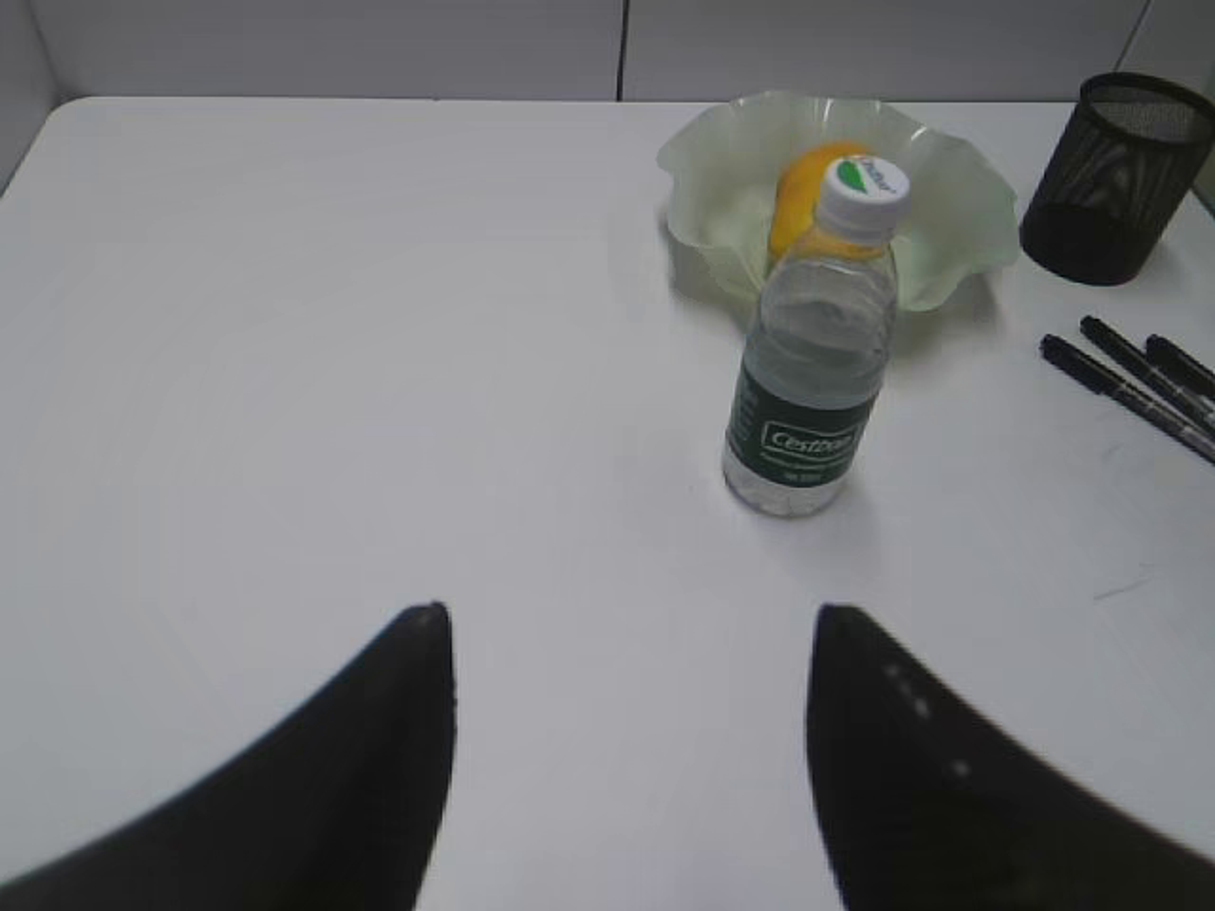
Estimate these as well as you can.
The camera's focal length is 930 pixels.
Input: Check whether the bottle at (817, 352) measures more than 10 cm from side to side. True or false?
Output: False
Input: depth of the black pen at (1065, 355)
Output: 20.6 in
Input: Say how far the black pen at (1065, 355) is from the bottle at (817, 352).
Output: 9.1 in
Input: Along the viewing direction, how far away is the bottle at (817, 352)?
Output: 14.5 in
